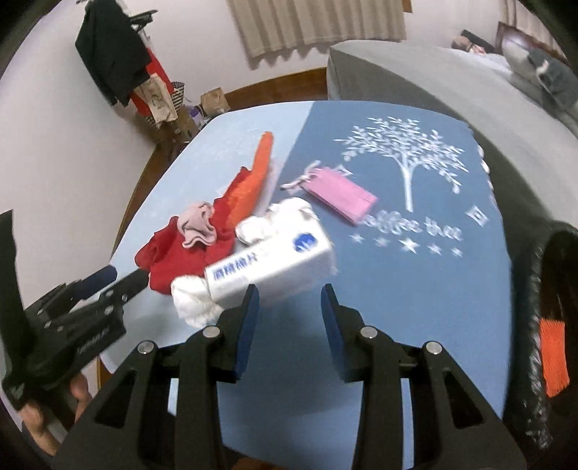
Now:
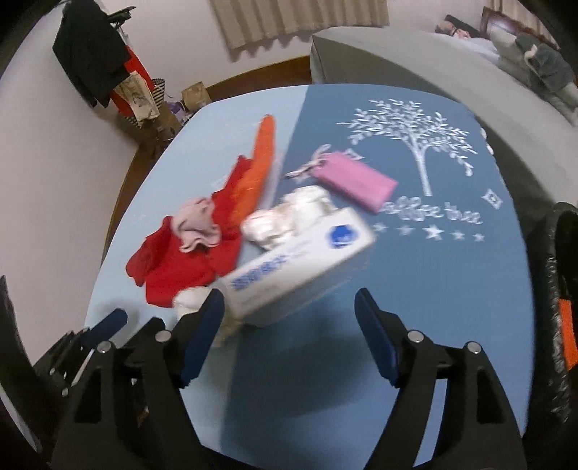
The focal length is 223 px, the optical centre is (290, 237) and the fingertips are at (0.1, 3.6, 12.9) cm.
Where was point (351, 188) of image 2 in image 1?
[334, 202]
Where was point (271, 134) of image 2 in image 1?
[268, 149]
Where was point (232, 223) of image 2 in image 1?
[227, 226]
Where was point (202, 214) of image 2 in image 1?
[202, 216]
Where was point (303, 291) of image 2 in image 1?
[269, 284]
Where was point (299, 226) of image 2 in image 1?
[280, 232]
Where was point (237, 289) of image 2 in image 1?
[216, 278]
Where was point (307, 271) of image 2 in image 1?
[271, 267]
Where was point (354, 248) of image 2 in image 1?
[313, 252]
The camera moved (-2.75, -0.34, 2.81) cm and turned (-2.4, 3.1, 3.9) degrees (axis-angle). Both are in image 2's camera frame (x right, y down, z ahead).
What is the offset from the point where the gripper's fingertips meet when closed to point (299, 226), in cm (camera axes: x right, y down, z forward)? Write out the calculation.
Match in image 1: (280, 232)
Lens distortion: small
Corrected for the turn = (280, 232) rotated by (2.4, -3.1, -3.9) degrees = (267, 224)
Disparity in x = 267 - 299 = -32 px
Pixels from centre = 267 - 290 = -23 px
Depth = (focal length · move right - pixels from centre · move ahead) / disparity = (223 · (-2.75) - (-23) · 2.81) / (-32) = (-613.25 - (-64.63)) / (-32) = -548.62 / (-32) = 17.1 cm
Right of the camera = (x - centre x) · depth / focal length = (299 - 290) · 17.1 / 223 = 0.7 cm
Down from the camera = (y - centre y) · depth / focal length = (226 - 237) · 17.1 / 223 = -0.8 cm
From the fingertips = (right, down, depth) - fingertips = (0.7, -0.8, 17.1) - (0.1, 3.6, 12.9) = (0.6, -4.4, 4.2) cm
Would the fingertips close on that exact spot? no
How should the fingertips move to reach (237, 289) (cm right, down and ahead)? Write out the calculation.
Match in image 1: (216, 278)
Lens distortion: too large to triangulate
Estimated depth ≈ 13.9 cm
Right of the camera = (x - centre x) · depth / focal length = (237 - 290) · 13.9 / 223 = -3.3 cm
Down from the camera = (y - centre y) · depth / focal length = (289 - 237) · 13.9 / 223 = 3.2 cm
From the fingertips = (right, down, depth) - fingertips = (-3.3, 3.2, 13.9) - (0.1, 3.6, 12.9) = (-3.4, -0.4, 1.0) cm
Would the fingertips close on that exact spot? maybe
